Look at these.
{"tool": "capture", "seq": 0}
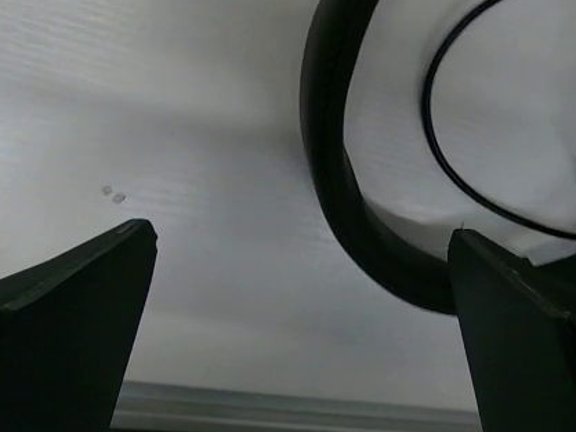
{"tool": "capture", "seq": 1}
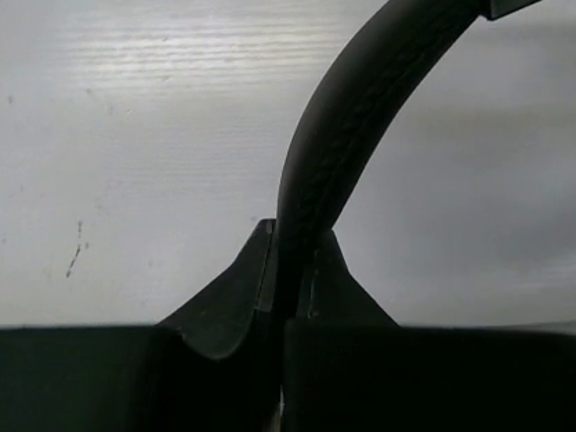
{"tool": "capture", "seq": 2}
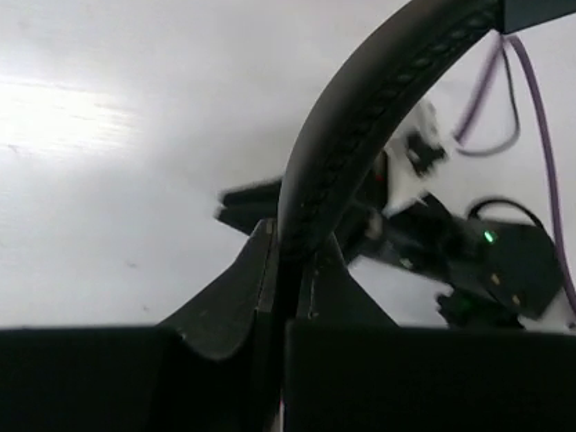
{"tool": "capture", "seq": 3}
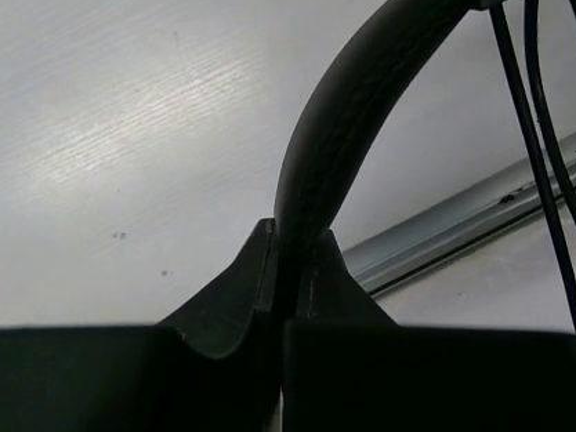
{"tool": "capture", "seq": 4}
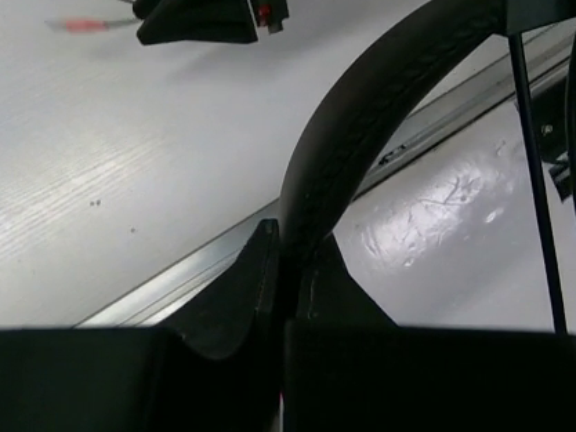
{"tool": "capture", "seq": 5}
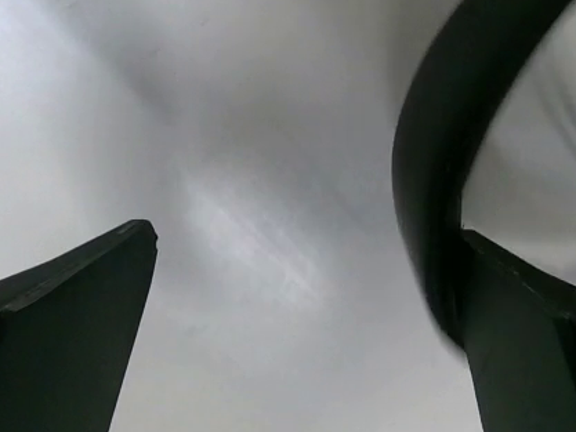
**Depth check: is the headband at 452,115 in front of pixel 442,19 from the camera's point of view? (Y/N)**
Y.

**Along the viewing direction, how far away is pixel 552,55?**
Pixel 552,55 lies at roughly 0.161 m from the camera.

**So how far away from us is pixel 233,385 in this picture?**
From the viewpoint of this photo, pixel 233,385 is 0.249 m away.

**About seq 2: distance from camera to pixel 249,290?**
In camera coordinates, pixel 249,290 has a depth of 0.097 m.

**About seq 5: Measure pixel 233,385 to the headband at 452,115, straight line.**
The direct distance between pixel 233,385 and the headband at 452,115 works out to 0.174 m.

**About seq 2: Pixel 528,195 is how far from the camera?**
From the look of it, pixel 528,195 is 0.602 m from the camera.

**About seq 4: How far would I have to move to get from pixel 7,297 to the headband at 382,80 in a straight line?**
Measured in 3D, the distance from pixel 7,297 to the headband at 382,80 is 0.474 m.

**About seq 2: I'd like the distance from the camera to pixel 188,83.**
The camera is separated from pixel 188,83 by 0.471 m.

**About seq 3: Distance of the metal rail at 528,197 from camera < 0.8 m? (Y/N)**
Y.

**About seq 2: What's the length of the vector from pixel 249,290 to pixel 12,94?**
In the real scene, pixel 249,290 and pixel 12,94 are separated by 0.407 m, point to point.

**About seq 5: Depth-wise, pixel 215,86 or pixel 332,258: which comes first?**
In the depth comparison of pixel 215,86 and pixel 332,258, the closer one is pixel 215,86.

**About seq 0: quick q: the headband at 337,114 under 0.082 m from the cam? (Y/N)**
N.

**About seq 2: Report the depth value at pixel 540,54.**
The distance from the camera to pixel 540,54 is 0.589 m.

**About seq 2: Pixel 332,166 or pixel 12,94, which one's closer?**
Depth-wise, of pixel 12,94 and pixel 332,166, the nearer is pixel 332,166.

